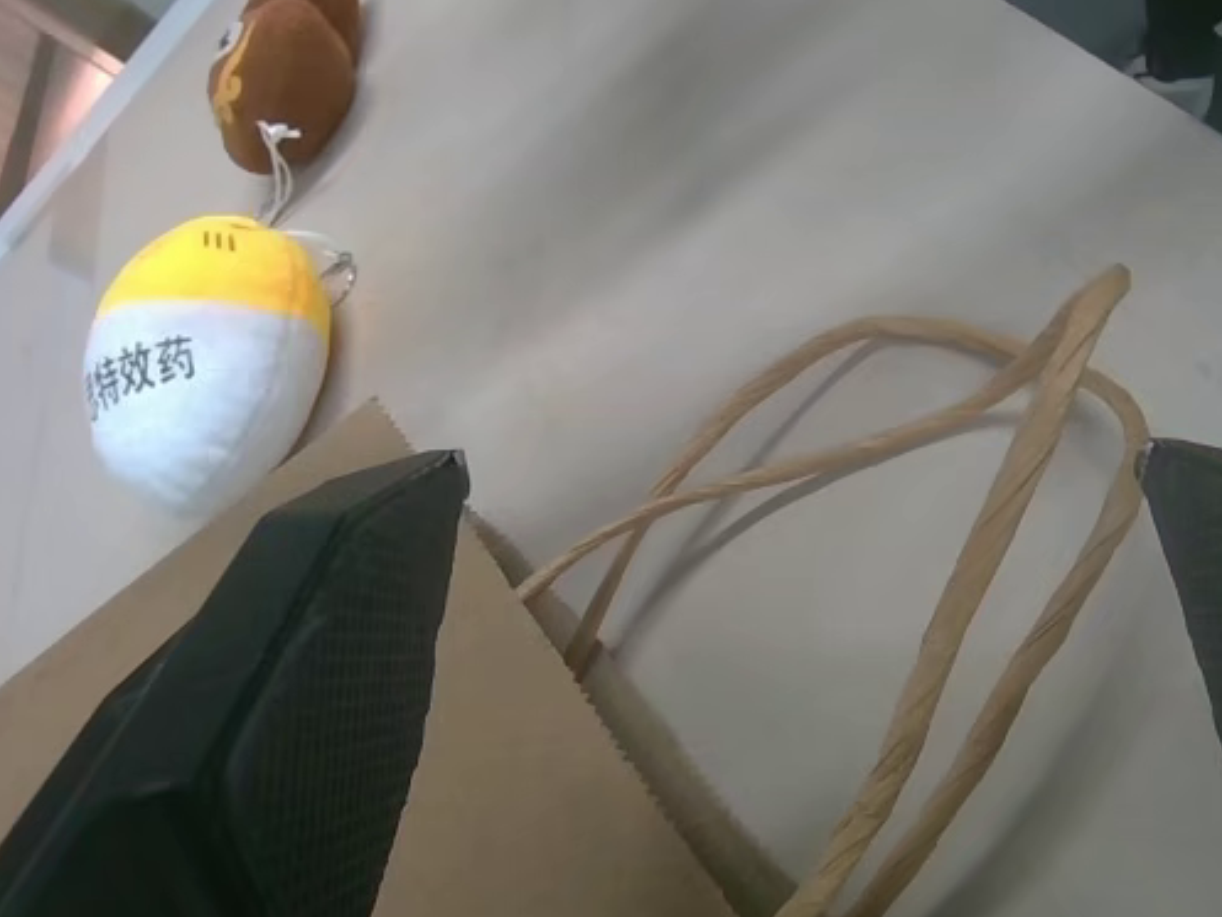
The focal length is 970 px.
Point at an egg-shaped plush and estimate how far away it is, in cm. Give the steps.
Location: (210, 335)
Opposite edges: (141, 487), (269, 230)
Span in pixels = sqrt((269 - 141)^2 + (487 - 230)^2) = 287 px
Physical span ≈ 8.2 cm
Depth = focal length * physical span / span in pixels = 970 * 8.2 / 287 = 27.7 cm
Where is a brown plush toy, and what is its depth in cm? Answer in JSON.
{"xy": [286, 60], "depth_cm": 34.3}
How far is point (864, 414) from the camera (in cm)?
16.4
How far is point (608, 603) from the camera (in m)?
0.18
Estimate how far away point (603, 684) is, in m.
0.17
